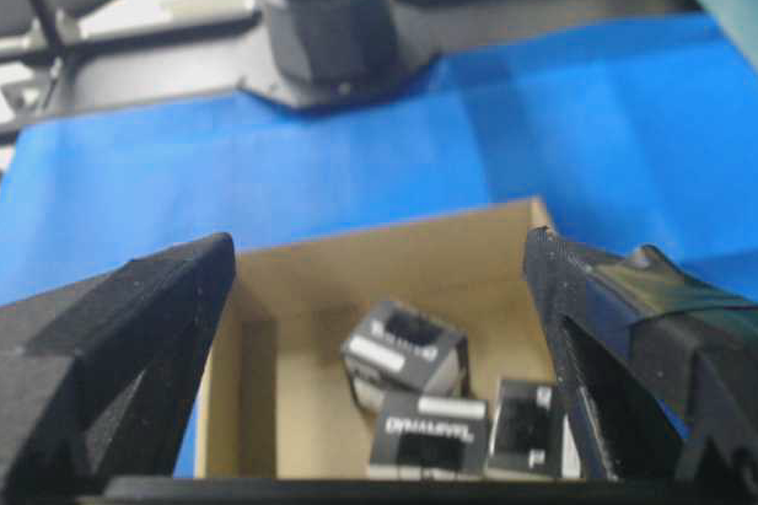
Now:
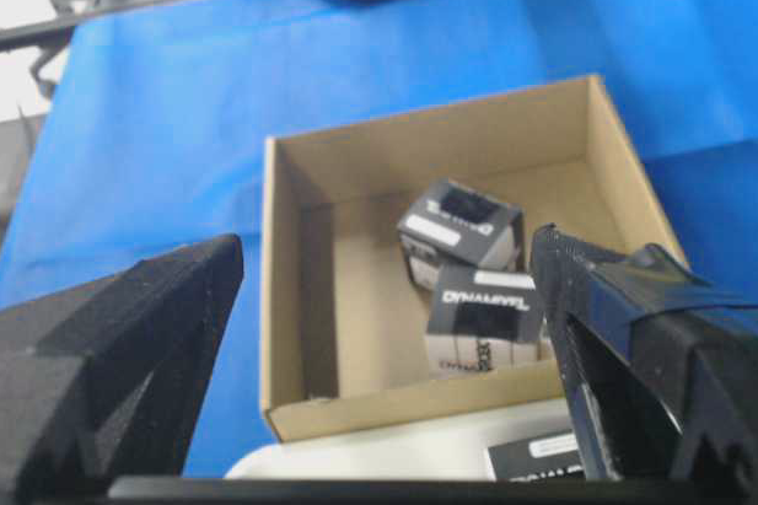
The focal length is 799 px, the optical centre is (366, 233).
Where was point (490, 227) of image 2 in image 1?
[435, 351]
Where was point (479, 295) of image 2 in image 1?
[423, 424]
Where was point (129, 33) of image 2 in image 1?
[75, 139]
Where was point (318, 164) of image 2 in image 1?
[262, 280]
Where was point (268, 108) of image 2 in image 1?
[214, 219]
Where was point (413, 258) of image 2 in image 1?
[357, 380]
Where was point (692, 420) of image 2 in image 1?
on the gripper
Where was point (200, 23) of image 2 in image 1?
[149, 131]
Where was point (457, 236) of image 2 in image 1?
[401, 360]
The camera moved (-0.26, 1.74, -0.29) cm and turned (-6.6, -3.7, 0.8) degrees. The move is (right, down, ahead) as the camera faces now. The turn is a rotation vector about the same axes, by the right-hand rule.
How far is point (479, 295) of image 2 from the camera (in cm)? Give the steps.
In image 1: (423, 424)
Lens distortion: small
Without the rotation = (423, 424) rotated by (6.6, 3.7, -0.8) degrees = (476, 329)
Shift in y = 329 - 295 = 34 px
Pixels from centre = 329 - 233 = 96 px
Depth = (focal length · move down - pixels from centre · move ahead) / shift = (799 · 1.74 - 96 · (-0.29)) / 34 = (1390.26 - (-27.84)) / 34 = 1418.1 / 34 = 41.7 cm
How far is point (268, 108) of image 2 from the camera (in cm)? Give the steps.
In image 1: (214, 219)
Lens distortion: small
Without the rotation = (214, 219) rotated by (6.6, 3.7, -0.8) degrees = (265, 129)
Shift in y = 129 - 108 = 21 px
Pixels from centre = 129 - 233 = -104 px
Depth = (focal length · move down - pixels from centre · move ahead) / shift = (799 · 1.74 - (-104) · (-0.29)) / 21 = (1390.26 - 30.16) / 21 = 1360.1 / 21 = 64.8 cm
